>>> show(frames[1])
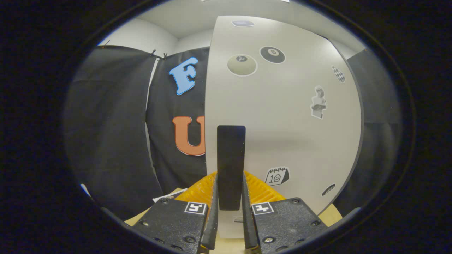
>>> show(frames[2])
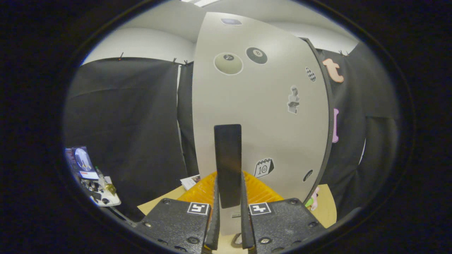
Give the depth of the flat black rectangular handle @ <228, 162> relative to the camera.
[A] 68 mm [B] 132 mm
[B] 132 mm
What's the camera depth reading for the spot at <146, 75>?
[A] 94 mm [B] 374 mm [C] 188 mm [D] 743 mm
[D] 743 mm
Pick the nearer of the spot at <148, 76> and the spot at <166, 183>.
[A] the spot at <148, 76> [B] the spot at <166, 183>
[A] the spot at <148, 76>
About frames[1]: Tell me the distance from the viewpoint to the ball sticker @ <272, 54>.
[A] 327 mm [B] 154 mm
[B] 154 mm
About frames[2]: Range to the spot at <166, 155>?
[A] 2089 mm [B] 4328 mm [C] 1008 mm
[C] 1008 mm
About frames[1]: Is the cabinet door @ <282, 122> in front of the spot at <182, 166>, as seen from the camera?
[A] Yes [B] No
[A] Yes
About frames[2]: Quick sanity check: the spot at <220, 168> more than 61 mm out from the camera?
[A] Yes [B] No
[A] Yes
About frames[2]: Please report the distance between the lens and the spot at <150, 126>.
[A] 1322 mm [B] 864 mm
[B] 864 mm
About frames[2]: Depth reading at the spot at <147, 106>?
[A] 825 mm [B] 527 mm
[A] 825 mm
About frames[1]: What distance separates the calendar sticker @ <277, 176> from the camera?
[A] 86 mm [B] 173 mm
[B] 173 mm
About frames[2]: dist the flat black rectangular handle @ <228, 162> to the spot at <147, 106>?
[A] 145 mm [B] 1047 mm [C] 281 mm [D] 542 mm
[B] 1047 mm
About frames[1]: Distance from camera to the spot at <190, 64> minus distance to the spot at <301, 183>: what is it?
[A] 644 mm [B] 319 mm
[A] 644 mm
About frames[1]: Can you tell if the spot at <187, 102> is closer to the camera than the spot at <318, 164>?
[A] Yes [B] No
[B] No
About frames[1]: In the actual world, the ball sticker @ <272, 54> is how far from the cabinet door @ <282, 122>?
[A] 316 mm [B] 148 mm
[B] 148 mm
